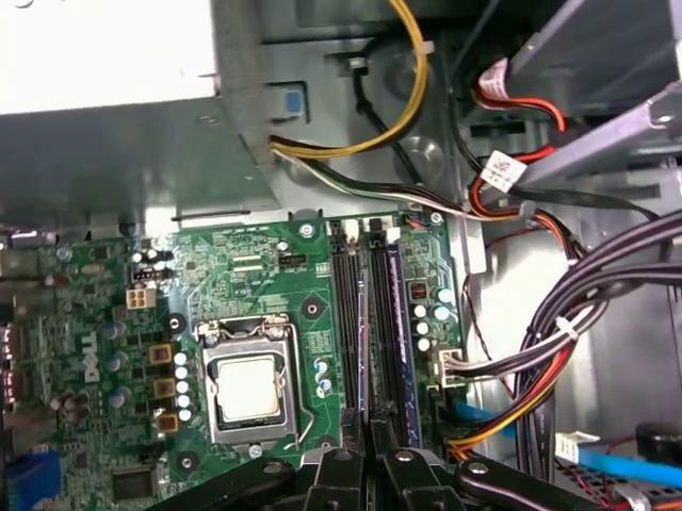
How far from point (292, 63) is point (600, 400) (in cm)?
27.6

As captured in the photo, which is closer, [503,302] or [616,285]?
[616,285]

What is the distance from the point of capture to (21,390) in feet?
0.724

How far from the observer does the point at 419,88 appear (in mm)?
184

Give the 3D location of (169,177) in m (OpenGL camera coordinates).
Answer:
(-0.063, 0.031, -0.156)

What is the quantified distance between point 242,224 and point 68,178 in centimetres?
10.1

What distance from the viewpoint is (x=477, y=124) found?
0.247 m

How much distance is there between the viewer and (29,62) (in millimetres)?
92

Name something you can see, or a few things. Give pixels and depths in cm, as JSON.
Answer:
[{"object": "green motherboard", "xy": [245, 266], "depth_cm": 23.3}]

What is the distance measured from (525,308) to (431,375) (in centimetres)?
7.7

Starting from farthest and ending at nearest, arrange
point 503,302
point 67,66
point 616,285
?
point 503,302 → point 616,285 → point 67,66

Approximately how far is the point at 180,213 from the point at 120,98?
14.5cm

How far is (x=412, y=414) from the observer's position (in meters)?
0.209

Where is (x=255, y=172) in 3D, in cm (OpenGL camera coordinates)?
(-3.3, 3.4, -16.3)

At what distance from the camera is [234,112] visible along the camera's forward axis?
11.3cm

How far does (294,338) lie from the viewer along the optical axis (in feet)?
0.747

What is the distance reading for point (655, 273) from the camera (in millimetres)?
162

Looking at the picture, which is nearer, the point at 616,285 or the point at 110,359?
the point at 616,285
